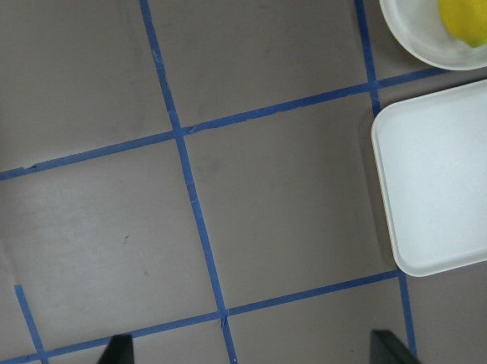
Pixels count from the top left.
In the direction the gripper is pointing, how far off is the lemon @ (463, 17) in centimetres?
~28.1 cm
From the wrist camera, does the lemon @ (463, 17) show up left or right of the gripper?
right
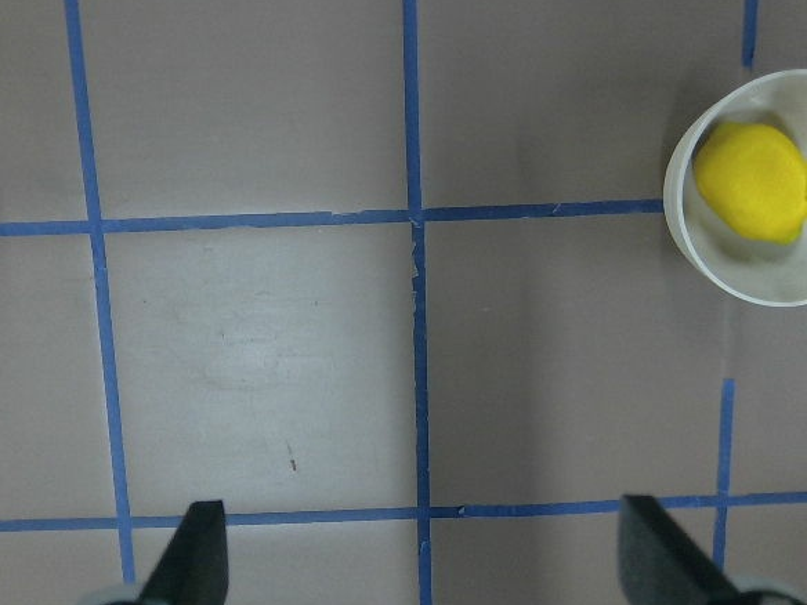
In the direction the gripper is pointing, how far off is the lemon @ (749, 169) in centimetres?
~27.7 cm
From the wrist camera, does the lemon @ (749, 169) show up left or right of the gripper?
right
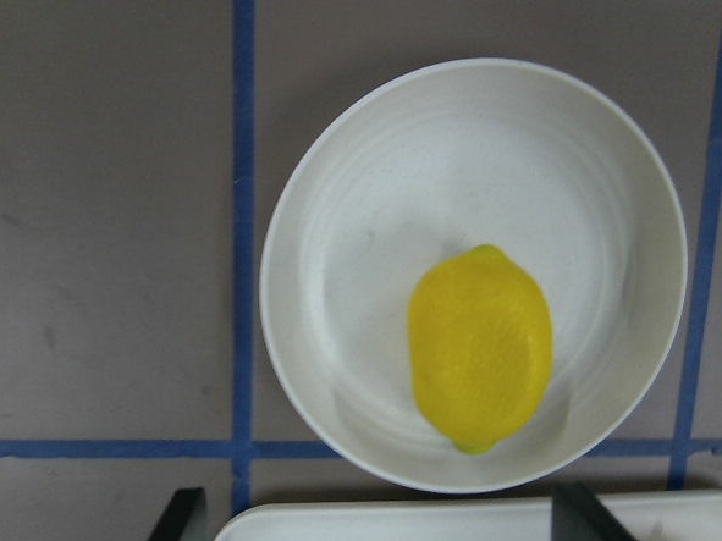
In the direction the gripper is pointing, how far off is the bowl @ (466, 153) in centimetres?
~12.1 cm
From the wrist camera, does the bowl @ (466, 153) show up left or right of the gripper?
right
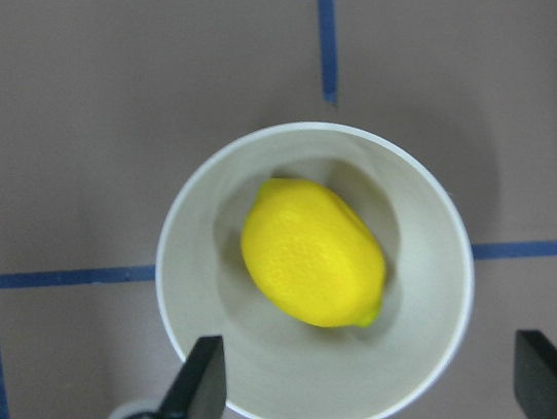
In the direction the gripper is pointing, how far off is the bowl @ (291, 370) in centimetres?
~11.3 cm
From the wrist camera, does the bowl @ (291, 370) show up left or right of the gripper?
left
